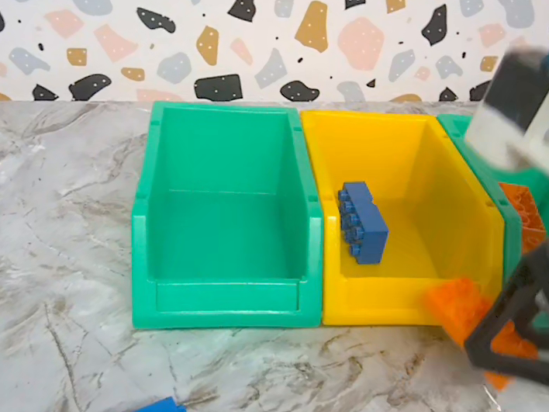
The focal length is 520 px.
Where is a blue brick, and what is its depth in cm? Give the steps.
Pixel: (364, 227)
Edge pixels: (342, 187), (380, 262)
Size in the image = √((380 - 342)² + (262 - 187)²) = 84 px
Physical size ≈ 6.7 cm
Depth = focal length × physical size / size in the image = 520 × 6.7 / 84 = 41.5 cm
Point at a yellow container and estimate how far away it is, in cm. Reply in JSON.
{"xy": [447, 230], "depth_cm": 40.3}
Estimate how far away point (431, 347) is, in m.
0.361
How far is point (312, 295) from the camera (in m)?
0.330
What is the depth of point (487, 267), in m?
0.344
